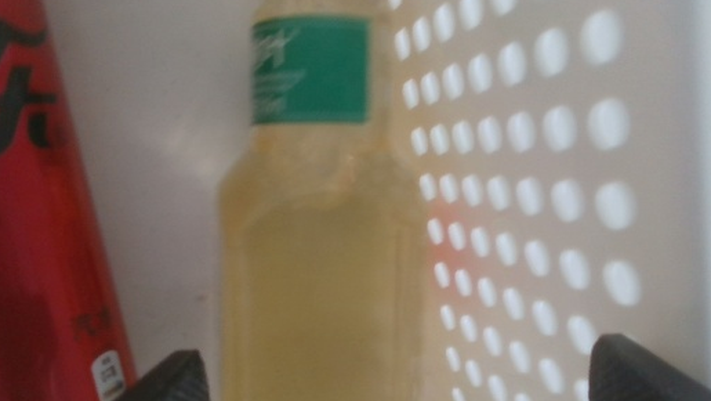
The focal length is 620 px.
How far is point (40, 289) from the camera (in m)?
0.150
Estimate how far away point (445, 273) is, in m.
0.179
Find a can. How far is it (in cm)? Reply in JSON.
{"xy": [10, 231], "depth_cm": 14.6}
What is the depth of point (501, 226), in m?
0.152
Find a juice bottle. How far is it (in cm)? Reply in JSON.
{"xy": [315, 260], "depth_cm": 14.7}
